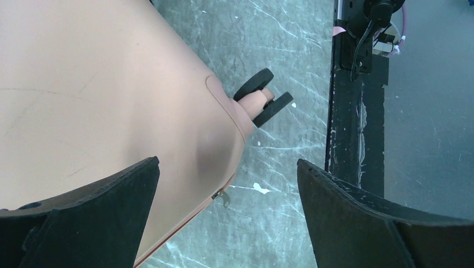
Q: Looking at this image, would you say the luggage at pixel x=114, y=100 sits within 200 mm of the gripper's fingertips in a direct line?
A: Yes
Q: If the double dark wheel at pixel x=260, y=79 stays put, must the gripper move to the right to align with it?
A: Yes
